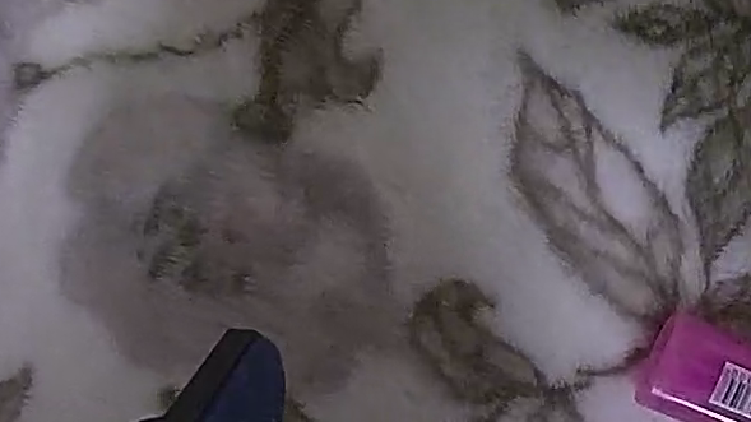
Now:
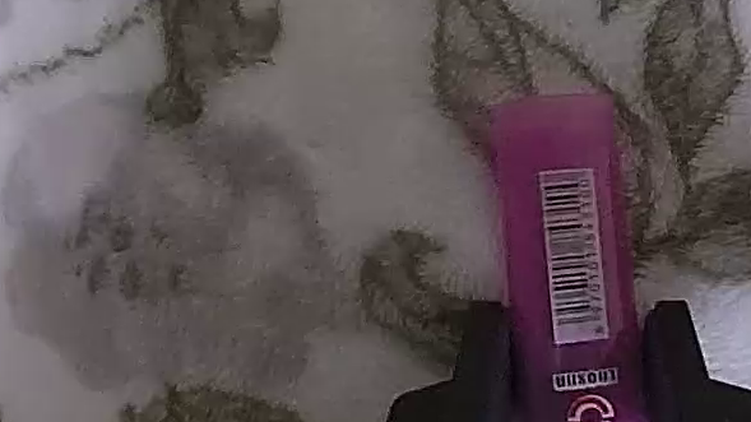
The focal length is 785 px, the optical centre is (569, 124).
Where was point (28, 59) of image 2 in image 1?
[117, 43]
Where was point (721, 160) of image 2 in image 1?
[737, 264]
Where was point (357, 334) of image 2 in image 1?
[399, 359]
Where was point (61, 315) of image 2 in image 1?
[116, 293]
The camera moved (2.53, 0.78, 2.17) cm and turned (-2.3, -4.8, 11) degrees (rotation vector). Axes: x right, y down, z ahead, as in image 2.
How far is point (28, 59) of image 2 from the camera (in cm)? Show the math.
In image 1: (117, 43)
Lens distortion: too large to triangulate
Depth by eye: about 13.6 cm
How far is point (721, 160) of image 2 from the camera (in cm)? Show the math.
In image 1: (737, 264)
Lens distortion: small
Corrected for the turn = (737, 264) rotated by (2.3, 4.8, -11) degrees = (827, 193)
Disparity in x = 827 - 721 = 106 px
Pixels from centre = 827 - 569 = 258 px
Depth = (focal length * move right - pixels from centre * move ahead) / disparity = (785 * 2.53 - 258 * 2.17) / 106 = (1986.05 - 559.86) / 106 = 1426.19 / 106 = 13.5 cm
